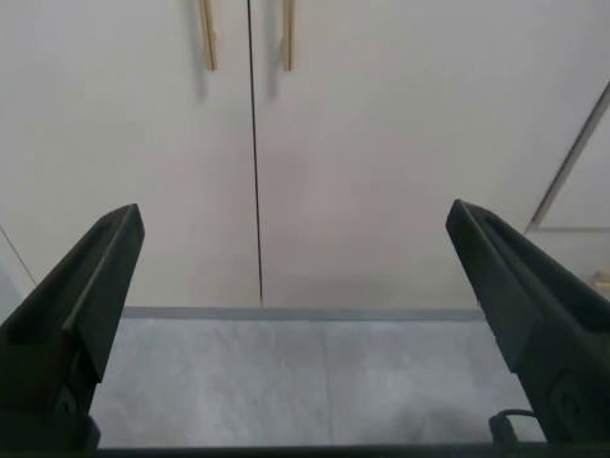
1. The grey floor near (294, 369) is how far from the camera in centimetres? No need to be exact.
80 centimetres
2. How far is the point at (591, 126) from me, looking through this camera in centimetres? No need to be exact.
55 centimetres
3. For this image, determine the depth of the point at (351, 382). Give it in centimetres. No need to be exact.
78 centimetres
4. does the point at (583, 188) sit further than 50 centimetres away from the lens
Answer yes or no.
yes
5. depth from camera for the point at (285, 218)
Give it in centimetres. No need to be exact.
62 centimetres
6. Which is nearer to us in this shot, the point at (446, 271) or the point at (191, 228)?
the point at (191, 228)
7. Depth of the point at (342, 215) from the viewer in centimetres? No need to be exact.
62 centimetres
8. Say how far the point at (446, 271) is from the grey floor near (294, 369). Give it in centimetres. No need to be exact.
34 centimetres
